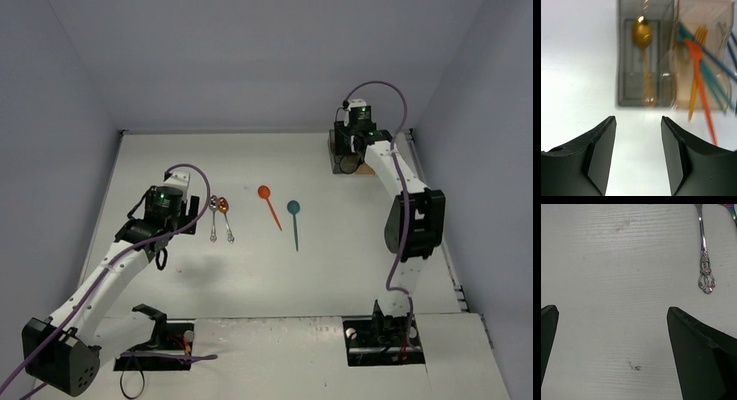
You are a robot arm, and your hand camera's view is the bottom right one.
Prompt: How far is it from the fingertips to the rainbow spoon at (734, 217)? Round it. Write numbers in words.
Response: twenty-one centimetres

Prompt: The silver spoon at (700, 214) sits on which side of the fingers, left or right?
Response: right

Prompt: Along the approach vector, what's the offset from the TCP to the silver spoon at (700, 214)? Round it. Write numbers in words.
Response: sixteen centimetres

